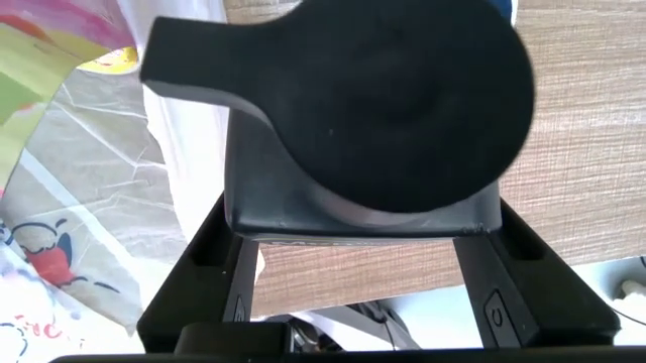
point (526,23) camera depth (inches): 8.0
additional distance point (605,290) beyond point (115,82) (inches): 31.7
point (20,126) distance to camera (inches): 7.7
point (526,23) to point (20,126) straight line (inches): 12.4
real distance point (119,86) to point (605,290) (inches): 52.9
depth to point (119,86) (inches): 7.8
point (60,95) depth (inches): 7.8
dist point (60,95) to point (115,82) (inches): 1.4
